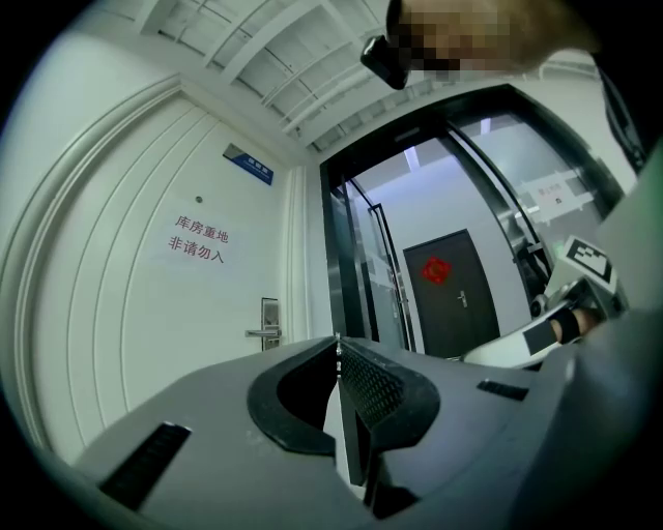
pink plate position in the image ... Not in frame
